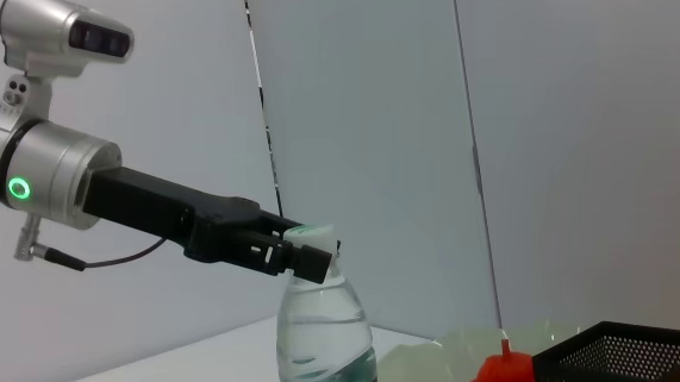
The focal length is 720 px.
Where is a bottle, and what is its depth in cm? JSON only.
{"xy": [328, 375], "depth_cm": 44.1}
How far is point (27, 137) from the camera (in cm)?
45.4
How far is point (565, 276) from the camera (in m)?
0.647
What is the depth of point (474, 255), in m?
0.735
